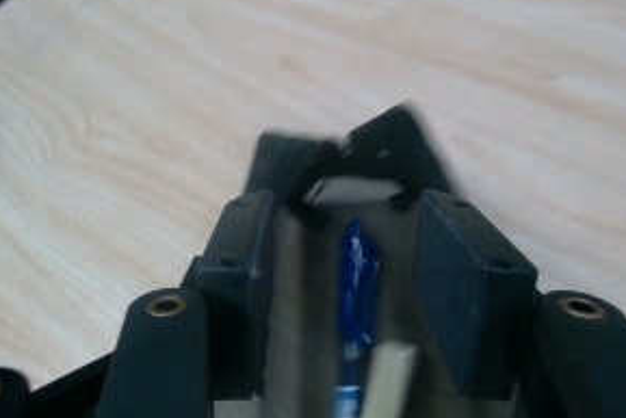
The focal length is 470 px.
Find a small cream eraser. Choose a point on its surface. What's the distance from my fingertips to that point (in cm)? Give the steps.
Where the fingertips would meet: pixel (335, 237), depth ≈ 11.2 cm
Small cream eraser: pixel (393, 356), depth ≈ 18.8 cm
Ahead = object depth - fingertip depth = 18.8 - 11.2 = 7.6 cm
Right of the fingertips ≈ 2.9 cm
Down from the fingertips ≈ 5.2 cm
Distance = √(ahead² + right² + down²) = √(7.6² + 2.9² + 5.2²) = 9.7 cm
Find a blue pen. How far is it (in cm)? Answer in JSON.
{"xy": [358, 299], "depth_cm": 20.1}
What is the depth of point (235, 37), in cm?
31.0
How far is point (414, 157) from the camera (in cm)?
17.1
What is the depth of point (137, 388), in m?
0.06
